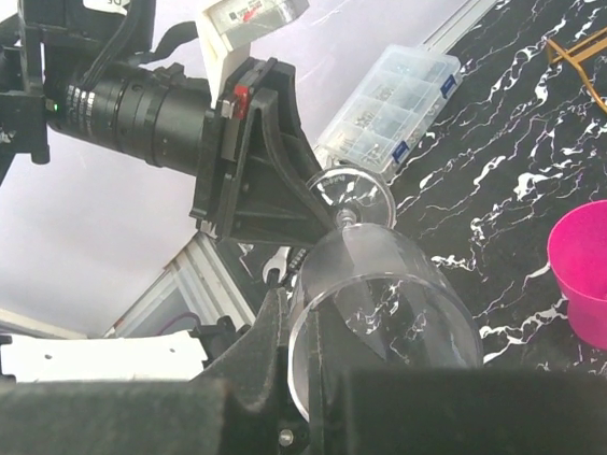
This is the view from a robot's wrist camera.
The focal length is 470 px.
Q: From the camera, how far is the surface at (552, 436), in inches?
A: 1.2 inches.
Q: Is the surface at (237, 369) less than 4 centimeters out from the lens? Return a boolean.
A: false
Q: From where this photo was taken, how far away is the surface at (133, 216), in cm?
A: 74.3 centimeters from the camera.
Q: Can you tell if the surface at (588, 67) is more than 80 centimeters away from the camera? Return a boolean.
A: false
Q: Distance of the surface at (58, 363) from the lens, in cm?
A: Estimated at 41.1 centimeters.
